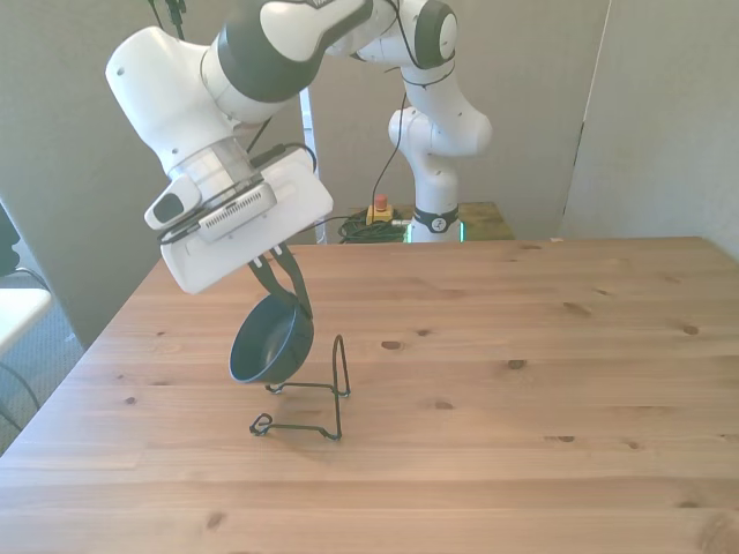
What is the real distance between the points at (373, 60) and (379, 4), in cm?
16.7
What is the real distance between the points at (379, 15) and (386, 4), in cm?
1.8
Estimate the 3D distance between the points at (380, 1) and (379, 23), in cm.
3.0
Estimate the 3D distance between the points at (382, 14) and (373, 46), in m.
0.123
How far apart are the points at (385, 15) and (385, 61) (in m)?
0.137
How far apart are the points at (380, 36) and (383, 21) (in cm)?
8.3
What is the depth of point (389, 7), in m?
0.674
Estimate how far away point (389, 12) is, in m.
0.680
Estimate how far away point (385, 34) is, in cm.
74.7
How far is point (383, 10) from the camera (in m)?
0.662
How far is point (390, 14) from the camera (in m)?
0.689
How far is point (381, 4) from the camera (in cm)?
65.2
